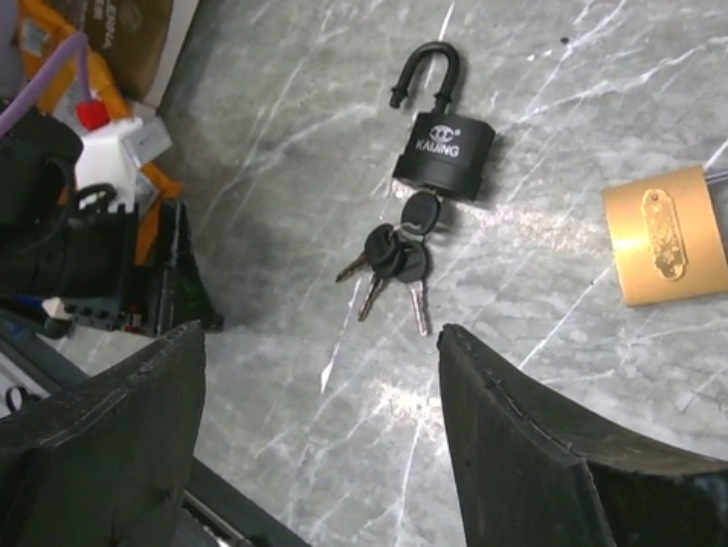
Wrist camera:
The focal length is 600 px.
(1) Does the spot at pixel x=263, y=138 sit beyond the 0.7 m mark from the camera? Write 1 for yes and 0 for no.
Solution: 0
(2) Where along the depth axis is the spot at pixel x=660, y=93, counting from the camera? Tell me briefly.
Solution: Roughly 0.340 m.
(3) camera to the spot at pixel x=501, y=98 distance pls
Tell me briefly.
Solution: Close to 0.390 m.
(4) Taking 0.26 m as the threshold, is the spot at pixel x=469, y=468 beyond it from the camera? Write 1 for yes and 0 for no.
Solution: 0
